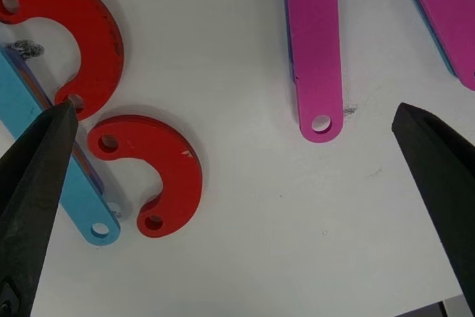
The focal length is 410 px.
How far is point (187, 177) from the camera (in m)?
0.206
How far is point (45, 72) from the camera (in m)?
0.192
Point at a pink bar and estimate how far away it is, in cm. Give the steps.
Position in the image: (309, 58)
Edge pixels: (288, 23), (337, 21)
Size in the image = sqrt((337 - 288)^2 + (23 - 21)^2) = 49 px
True size ≈ 2.0 cm
Depth = focal length * true size / size in the image = 410 * 2.0 / 49 = 16.7 cm
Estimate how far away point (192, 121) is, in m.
0.202
